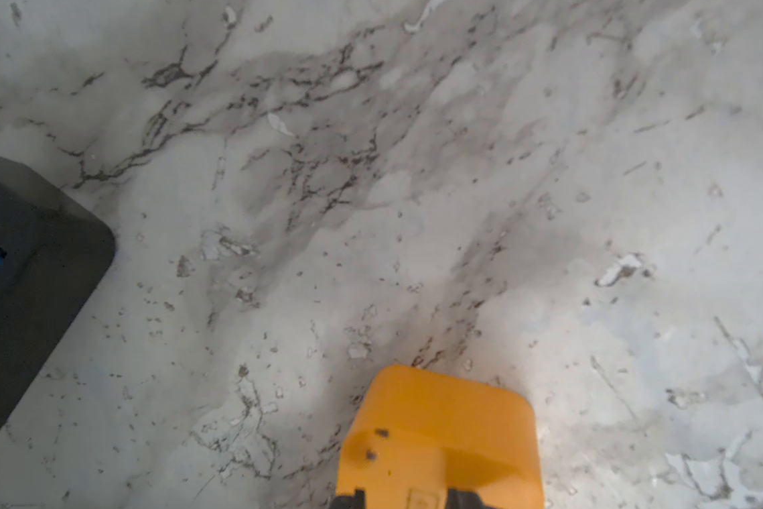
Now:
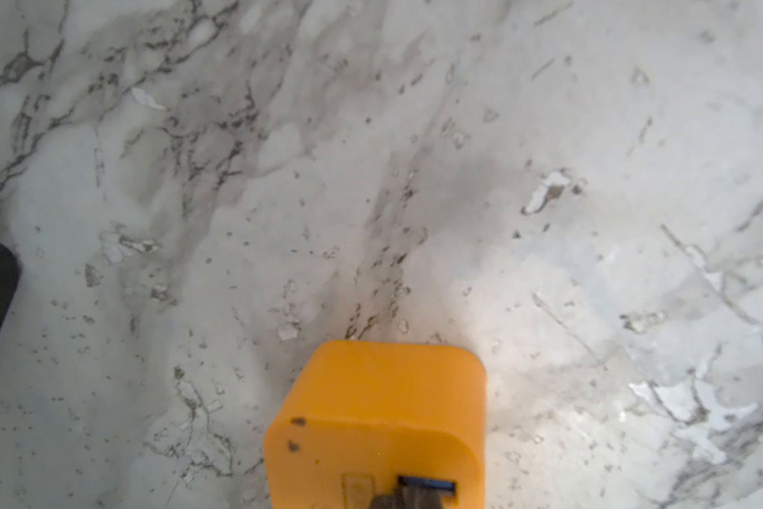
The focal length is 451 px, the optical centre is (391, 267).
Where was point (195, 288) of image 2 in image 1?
[280, 296]
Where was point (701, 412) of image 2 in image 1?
[725, 489]
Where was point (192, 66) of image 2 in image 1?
[328, 105]
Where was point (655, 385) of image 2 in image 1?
[687, 458]
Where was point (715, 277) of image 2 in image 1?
[755, 370]
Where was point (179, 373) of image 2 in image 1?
[243, 371]
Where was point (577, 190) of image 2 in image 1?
[646, 274]
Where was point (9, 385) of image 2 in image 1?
[71, 354]
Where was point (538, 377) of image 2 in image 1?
[583, 433]
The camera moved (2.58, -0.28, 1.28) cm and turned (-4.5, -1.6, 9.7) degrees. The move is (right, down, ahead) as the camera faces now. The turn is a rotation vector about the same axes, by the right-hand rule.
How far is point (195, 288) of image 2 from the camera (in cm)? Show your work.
In image 1: (280, 296)
Lens distortion: small
With the camera's turn undone = (280, 296) rotated by (4.5, 1.6, -9.7) degrees = (297, 278)
Disparity in x = 297 - 195 = 102 px
Pixels from centre = 297 - 391 = -94 px
Depth = (focal length × move right - pixels from centre × move ahead) / disparity = (451 × 2.58 - (-94) × 1.28) / 102 = (1163.58 - (-120.32)) / 102 = 1283.9 / 102 = 12.6 cm
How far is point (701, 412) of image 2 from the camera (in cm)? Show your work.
In image 1: (725, 489)
Lens distortion: small, but non-square pixels can throw off triangulation
Estimated depth ≈ 11.1 cm
